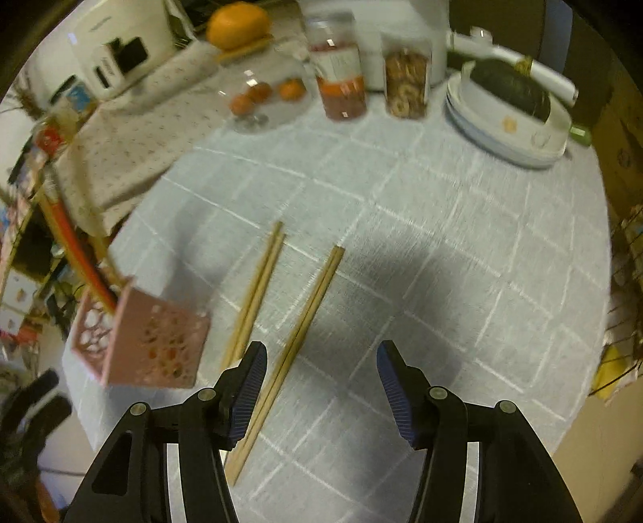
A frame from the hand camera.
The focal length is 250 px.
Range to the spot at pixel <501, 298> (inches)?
The distance from the camera to the spot at pixel <501, 298> is 6.5 inches.
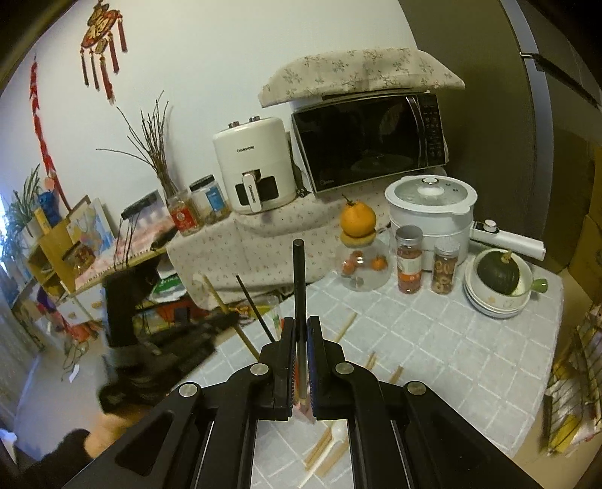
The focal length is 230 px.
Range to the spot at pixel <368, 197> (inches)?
The distance from the camera to the spot at pixel <368, 197> is 27.5 inches.
